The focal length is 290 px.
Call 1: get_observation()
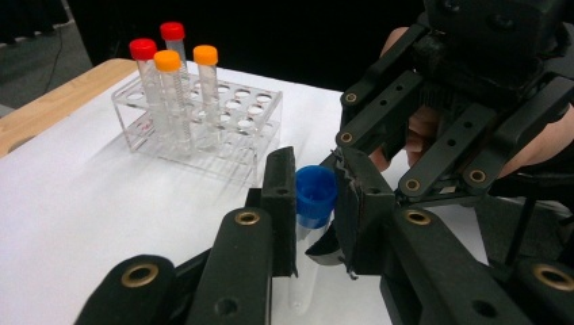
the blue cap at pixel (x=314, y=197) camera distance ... 3.8 inches
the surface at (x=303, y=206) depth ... 3.9 inches
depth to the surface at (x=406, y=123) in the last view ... 6.3 inches
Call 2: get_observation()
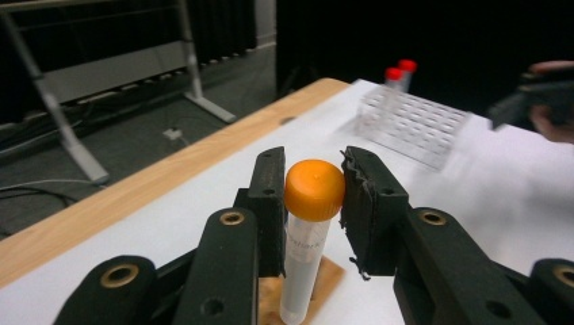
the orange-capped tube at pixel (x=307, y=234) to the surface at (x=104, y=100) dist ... 87.4 inches
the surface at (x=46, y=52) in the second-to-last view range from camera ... 71.2 inches
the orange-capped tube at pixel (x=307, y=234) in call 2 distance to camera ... 4.0 inches
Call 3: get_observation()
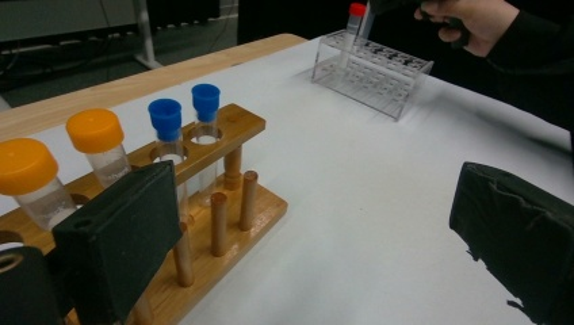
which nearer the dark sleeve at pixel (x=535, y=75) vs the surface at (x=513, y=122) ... the dark sleeve at pixel (x=535, y=75)
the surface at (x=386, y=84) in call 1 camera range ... 5.8 inches
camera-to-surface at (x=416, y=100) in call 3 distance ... 19.3 inches
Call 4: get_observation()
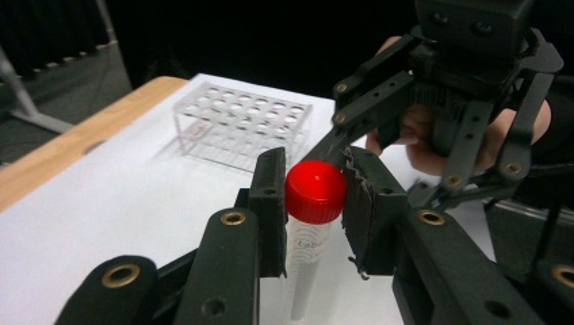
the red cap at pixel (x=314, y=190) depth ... 3.8 inches
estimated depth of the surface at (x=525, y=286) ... 2.4 inches
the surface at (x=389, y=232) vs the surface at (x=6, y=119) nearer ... the surface at (x=389, y=232)
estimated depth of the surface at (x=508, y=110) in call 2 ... 11.6 inches
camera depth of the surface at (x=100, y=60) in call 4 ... 83.5 inches
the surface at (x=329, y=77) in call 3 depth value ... 18.4 inches
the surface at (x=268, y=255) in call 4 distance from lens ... 3.2 inches
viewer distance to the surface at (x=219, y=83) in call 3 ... 17.2 inches
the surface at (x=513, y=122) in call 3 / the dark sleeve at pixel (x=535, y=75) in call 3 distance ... 4.3 inches
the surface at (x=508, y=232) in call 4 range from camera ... 46.1 inches
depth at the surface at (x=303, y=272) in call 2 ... 4.9 inches
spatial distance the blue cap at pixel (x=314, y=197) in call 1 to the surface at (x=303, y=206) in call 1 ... 0.2 inches
